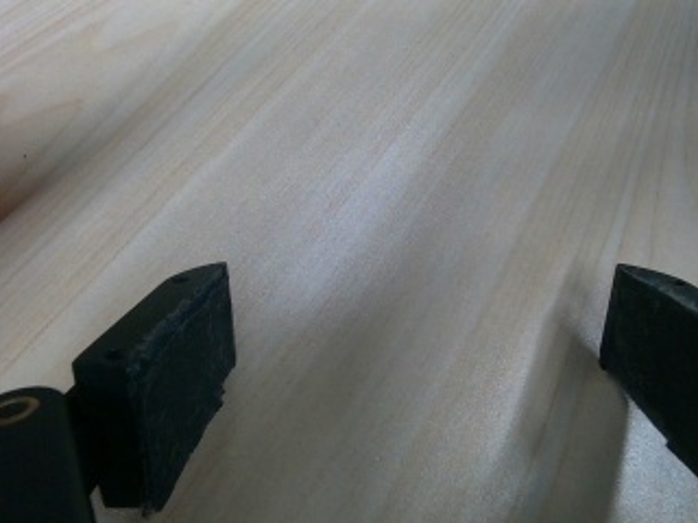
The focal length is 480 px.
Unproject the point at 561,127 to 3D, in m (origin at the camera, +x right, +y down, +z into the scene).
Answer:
(0.063, -0.040, 0.136)

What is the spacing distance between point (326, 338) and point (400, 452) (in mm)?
29

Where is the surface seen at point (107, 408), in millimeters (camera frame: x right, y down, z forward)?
(-31, 19, 63)

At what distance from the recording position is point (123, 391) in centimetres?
6.2

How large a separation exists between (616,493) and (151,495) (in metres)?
0.09

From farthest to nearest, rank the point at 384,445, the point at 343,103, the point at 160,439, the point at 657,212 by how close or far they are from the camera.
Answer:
the point at 343,103, the point at 657,212, the point at 384,445, the point at 160,439

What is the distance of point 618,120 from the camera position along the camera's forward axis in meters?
0.14

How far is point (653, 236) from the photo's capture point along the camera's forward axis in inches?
4.63

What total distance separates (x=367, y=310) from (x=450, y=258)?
25 millimetres

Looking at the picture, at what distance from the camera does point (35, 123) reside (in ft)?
0.47

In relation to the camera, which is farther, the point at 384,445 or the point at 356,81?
the point at 356,81

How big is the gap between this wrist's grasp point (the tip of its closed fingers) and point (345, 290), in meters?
0.02

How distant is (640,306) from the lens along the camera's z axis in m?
0.08

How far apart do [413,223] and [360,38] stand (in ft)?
0.24

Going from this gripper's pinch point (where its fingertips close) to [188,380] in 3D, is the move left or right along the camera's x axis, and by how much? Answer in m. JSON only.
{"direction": "left", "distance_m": 0.042}

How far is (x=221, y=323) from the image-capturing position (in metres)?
0.09

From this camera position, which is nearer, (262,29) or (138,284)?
(138,284)

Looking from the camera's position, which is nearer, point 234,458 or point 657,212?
point 234,458

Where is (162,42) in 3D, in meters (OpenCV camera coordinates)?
(-0.061, -0.072, 0.159)

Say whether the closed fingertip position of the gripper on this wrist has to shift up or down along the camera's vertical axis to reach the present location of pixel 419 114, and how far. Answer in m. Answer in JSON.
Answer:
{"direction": "up", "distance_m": 0.051}

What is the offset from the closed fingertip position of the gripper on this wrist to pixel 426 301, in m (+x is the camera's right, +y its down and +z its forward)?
(0.002, 0.002, 0.000)

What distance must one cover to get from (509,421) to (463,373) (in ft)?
0.04

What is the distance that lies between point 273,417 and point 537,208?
8.4 centimetres

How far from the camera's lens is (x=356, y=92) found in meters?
0.14

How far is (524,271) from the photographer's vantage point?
0.12 metres

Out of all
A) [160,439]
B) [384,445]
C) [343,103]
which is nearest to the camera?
[160,439]

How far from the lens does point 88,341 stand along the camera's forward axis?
11.2 cm
